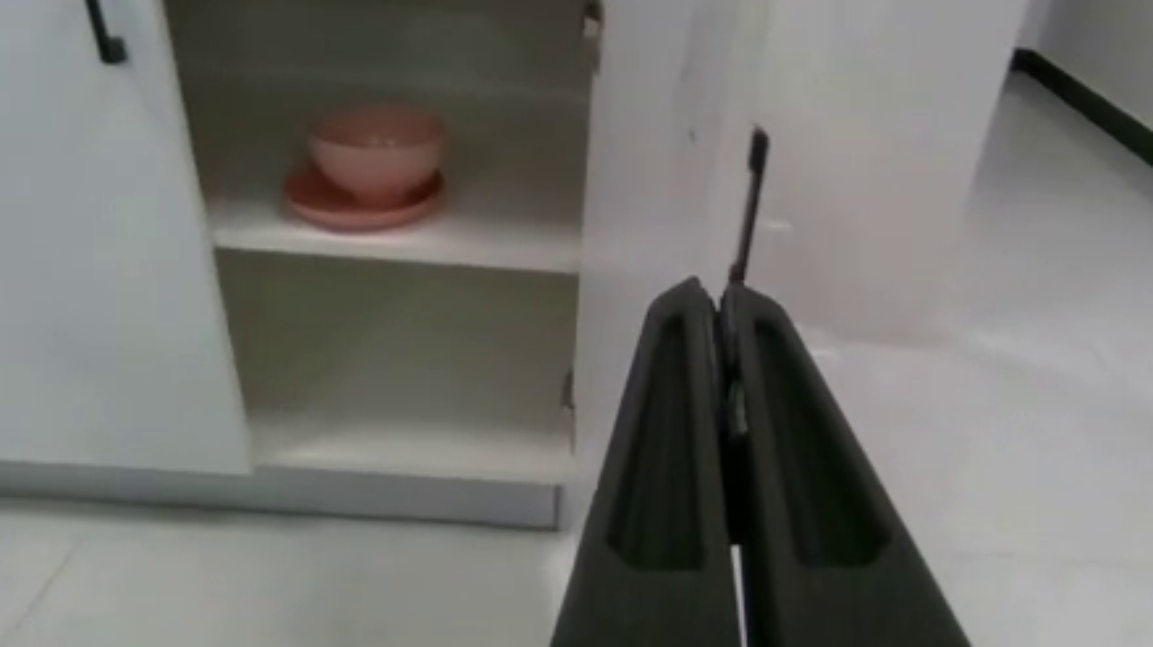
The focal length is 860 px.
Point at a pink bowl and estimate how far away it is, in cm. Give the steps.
Location: (378, 145)
Edge pixels: (313, 154), (441, 154)
Span in the image = 441 - 313 = 128 px
Real span: about 12.5 cm
Depth = focal length * real span / span in the image = 860 * 12.5 / 128 = 84.0 cm
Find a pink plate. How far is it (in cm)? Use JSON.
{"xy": [321, 200], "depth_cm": 87.1}
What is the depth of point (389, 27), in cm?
119.2
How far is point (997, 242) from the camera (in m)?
1.839
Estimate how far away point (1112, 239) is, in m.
1.886
